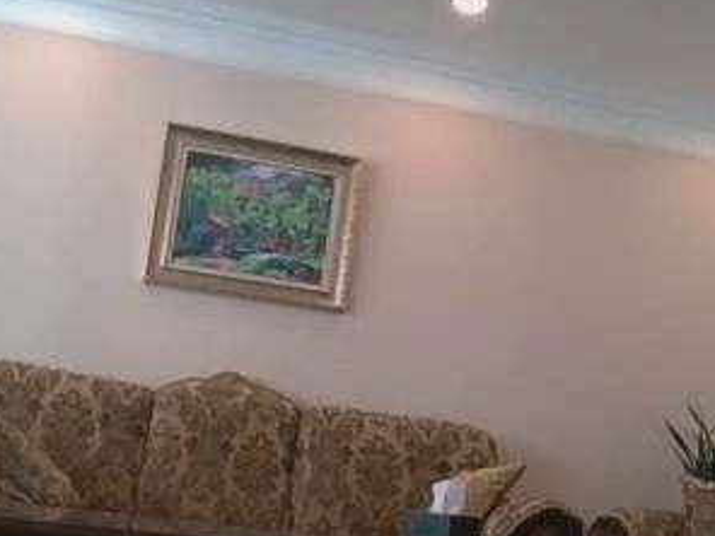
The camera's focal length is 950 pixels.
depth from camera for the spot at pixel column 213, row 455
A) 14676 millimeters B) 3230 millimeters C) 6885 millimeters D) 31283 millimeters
B

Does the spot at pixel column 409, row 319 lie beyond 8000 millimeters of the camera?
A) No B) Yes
A

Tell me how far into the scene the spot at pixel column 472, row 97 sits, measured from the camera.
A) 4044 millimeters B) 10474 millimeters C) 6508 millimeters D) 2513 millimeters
A

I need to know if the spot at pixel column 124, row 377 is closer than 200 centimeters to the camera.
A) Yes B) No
B

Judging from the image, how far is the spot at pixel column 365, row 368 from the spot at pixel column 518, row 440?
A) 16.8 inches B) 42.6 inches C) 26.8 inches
C

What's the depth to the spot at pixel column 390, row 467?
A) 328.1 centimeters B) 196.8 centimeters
A

